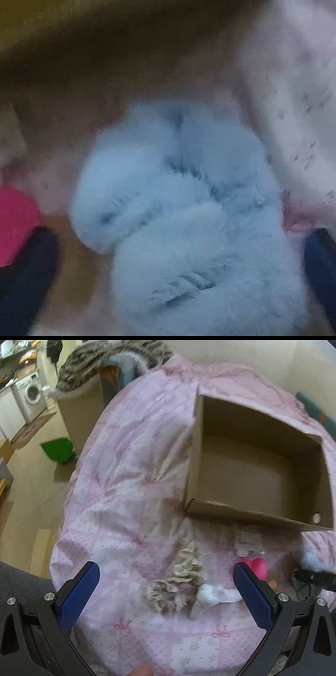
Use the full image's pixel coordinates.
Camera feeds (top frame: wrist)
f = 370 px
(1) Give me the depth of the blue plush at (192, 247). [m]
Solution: About 0.086 m
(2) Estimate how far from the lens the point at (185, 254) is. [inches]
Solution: About 3.3 in
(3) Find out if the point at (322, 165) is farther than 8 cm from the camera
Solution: Yes
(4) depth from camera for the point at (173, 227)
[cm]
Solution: About 9.1 cm
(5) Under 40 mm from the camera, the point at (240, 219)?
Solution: No
